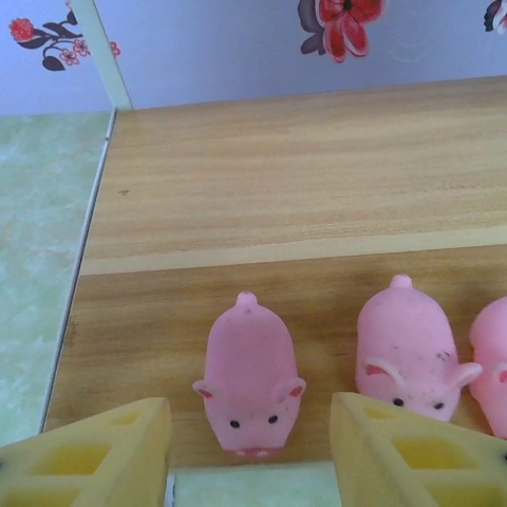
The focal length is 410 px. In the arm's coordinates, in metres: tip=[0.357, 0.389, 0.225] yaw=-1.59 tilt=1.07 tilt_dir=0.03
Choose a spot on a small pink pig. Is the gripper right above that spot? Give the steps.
Small pink pig: pixel (251, 388)
Where the gripper would land: (263, 447)
Gap right in the picture ≈ -0.002 m
Gap up in the picture ≈ 0.014 m
Picture right, in the arm's axes = (cos(yaw), sin(yaw)) = (cos(-1.59), sin(-1.59)) = (-0.019, -1.000)
Picture up, in the arm's axes = (-sin(yaw), cos(yaw)) = (1.000, -0.019)
Move = gap right * picture right + gap up * picture up = -0.002 * (-0.019, -1.000) + 0.014 * (1.000, -0.019) = (0.014, 0.002) m
Target = tip + move = (0.357, 0.389) + (0.014, 0.002) = (0.371, 0.391) m
Distance to move = sqrt(0.014^2 + 0.002^2) = 0.014 m
Lined up (within 0.02 m)? 0.014 < 0.02, so yes
